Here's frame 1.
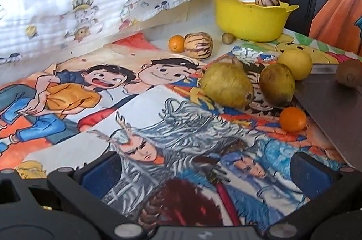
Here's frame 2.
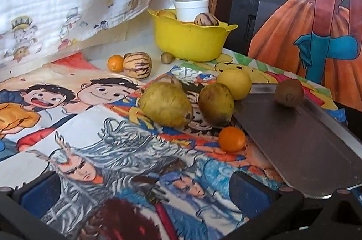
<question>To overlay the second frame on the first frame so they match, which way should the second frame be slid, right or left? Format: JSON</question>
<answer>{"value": "right"}</answer>
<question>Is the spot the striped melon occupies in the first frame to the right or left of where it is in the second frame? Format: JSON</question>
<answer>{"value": "right"}</answer>
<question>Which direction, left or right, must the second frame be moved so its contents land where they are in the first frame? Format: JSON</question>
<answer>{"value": "right"}</answer>
